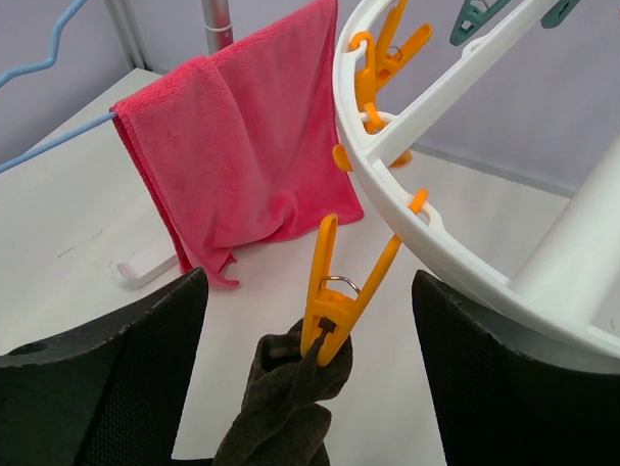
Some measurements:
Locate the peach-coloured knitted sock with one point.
Peach-coloured knitted sock not found
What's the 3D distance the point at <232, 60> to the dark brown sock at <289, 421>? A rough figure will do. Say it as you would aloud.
Eleven inches
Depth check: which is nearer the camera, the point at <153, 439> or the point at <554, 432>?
The point at <554, 432>
